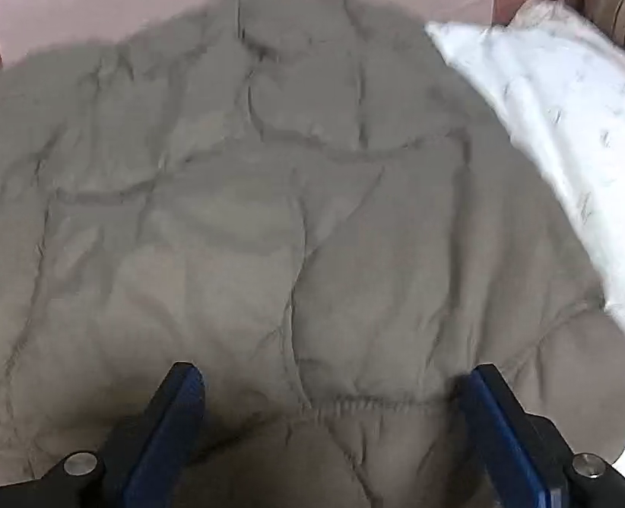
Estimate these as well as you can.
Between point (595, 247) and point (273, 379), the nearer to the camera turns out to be point (273, 379).
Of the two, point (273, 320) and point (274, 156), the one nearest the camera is point (273, 320).
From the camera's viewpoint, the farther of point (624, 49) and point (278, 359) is point (624, 49).
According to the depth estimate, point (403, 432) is 11.1 cm from the camera.
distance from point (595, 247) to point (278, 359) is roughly 20.6 cm
